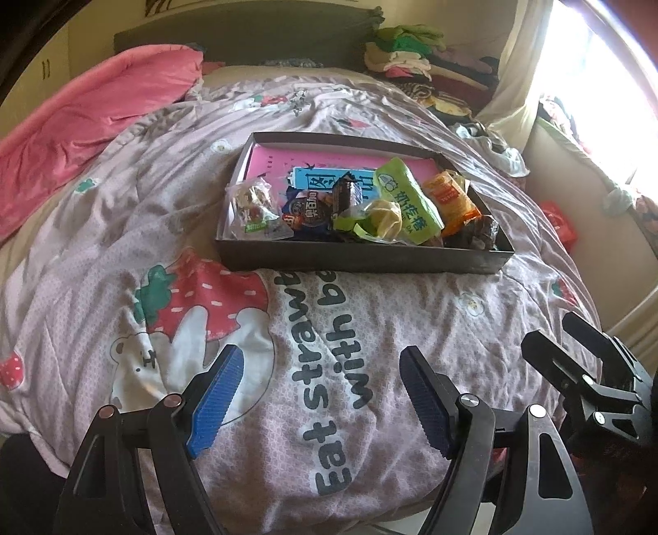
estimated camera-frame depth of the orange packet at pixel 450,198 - 24 centimeters.
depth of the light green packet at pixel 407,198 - 20 centimeters.
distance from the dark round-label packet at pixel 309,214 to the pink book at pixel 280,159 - 15 centimeters.
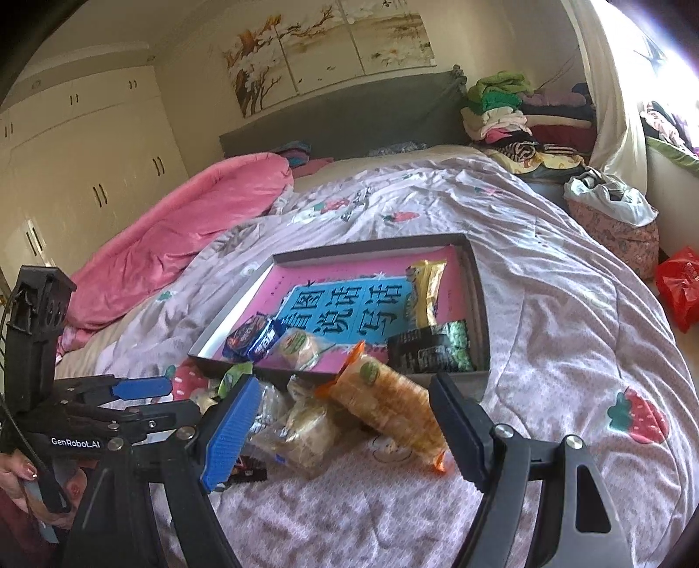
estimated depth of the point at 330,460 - 18 centimeters.
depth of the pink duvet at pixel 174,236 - 67 centimeters.
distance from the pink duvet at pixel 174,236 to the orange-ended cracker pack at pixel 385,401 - 79 centimeters.
